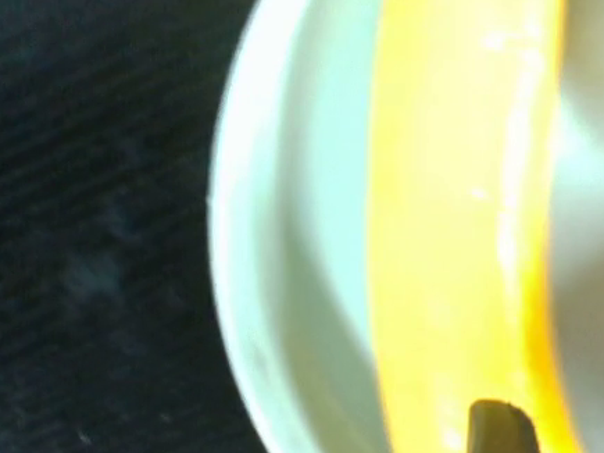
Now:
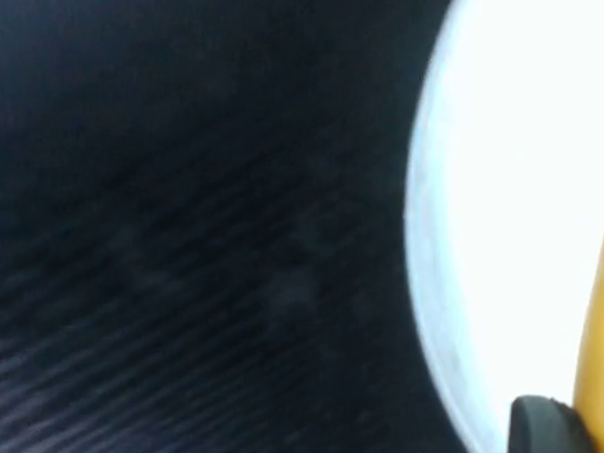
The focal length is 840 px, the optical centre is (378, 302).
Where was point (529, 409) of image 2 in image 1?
on the gripper
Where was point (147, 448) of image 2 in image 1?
out of view
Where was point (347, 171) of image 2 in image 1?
[161, 155]
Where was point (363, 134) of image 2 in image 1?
[179, 117]
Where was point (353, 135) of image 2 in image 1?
[169, 117]
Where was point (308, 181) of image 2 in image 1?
[117, 162]
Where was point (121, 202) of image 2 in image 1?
out of view
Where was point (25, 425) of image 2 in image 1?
out of view
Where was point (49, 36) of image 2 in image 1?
out of view
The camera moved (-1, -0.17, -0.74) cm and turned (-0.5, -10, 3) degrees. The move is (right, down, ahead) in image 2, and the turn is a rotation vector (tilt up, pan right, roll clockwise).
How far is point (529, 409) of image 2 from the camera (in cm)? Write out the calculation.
In image 1: it moves with the camera, so can't triangulate
Estimated depth ≈ 11.2 cm
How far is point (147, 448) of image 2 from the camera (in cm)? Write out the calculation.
In image 1: out of view, so can't triangulate
Estimated depth ≈ 24.2 cm
